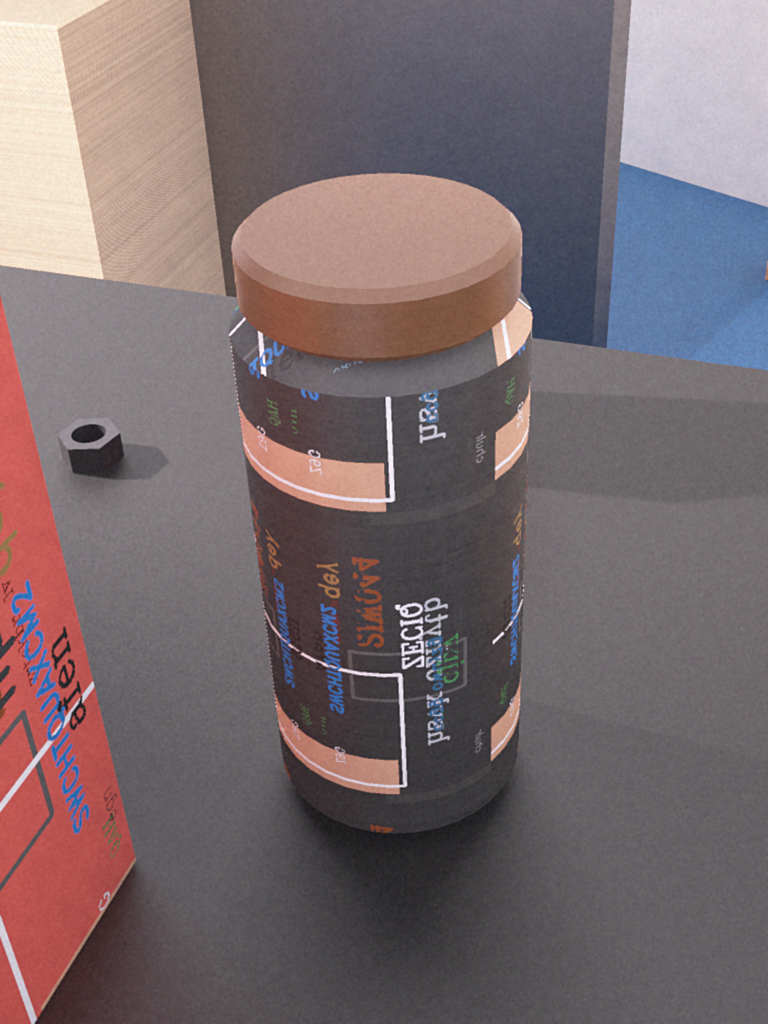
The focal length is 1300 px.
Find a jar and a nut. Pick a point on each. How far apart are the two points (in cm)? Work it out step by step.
Jar: pixel (388, 488), depth ≈ 25.3 cm
Nut: pixel (91, 445), depth ≈ 44.9 cm
Offset in the image plane ≈ 10.4 cm
Depth offset = 44.9 - 25.3 = 19.6 cm
Total distance = √(offset in the image plane² + depth offset²) = √(10.4² + 19.6²) = 22.2 cm
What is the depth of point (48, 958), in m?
0.284
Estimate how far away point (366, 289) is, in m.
0.232
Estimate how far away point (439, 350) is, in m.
0.241
